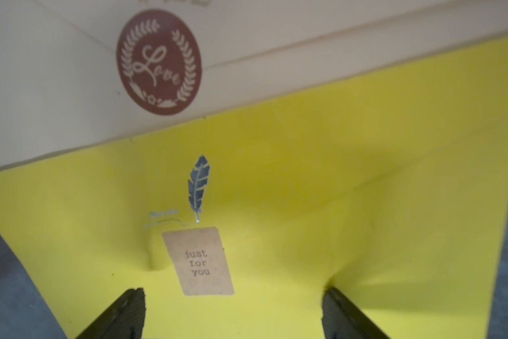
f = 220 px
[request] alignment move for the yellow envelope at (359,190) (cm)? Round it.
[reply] 4 to the right, then 5 up
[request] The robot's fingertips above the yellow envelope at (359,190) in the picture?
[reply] no
